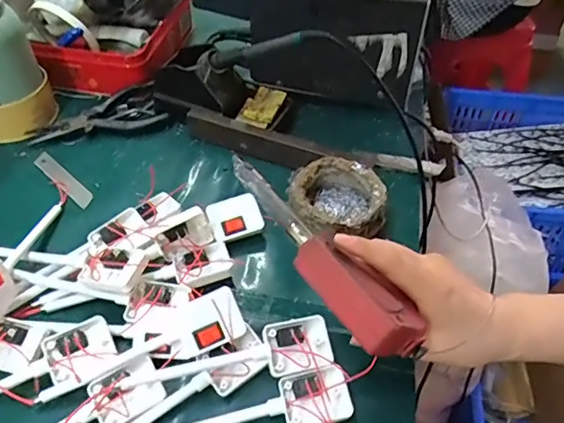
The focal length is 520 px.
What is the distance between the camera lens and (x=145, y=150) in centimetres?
56.9

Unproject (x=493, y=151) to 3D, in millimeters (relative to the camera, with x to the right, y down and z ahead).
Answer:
(492, -140, 1207)

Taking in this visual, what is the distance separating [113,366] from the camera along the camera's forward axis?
0.376m

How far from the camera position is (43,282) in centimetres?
42.1

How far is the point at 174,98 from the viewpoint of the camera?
578mm

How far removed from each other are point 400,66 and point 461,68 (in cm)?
87.2

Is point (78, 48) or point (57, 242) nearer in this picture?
point (57, 242)

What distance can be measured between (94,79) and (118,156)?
115 mm

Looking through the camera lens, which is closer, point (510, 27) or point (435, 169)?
point (435, 169)

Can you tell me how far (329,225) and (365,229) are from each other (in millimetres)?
36

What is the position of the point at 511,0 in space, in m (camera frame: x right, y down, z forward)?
(0.508, -0.466, 1.150)

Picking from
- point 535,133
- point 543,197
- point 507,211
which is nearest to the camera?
point 507,211

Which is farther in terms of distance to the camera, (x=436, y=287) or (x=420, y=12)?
(x=420, y=12)

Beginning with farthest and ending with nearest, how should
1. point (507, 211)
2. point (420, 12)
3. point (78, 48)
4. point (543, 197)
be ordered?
point (543, 197)
point (507, 211)
point (78, 48)
point (420, 12)

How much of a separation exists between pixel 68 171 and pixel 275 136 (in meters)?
0.215

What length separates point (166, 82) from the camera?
1.873 feet

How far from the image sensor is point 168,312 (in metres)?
0.403

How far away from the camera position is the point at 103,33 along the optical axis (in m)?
0.623

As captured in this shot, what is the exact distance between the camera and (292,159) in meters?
0.538

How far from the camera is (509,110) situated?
1245 mm

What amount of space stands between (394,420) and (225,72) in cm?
38.1

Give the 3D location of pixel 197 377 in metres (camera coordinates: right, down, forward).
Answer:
(-0.061, 0.120, 0.376)

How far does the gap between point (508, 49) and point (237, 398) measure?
1261 mm
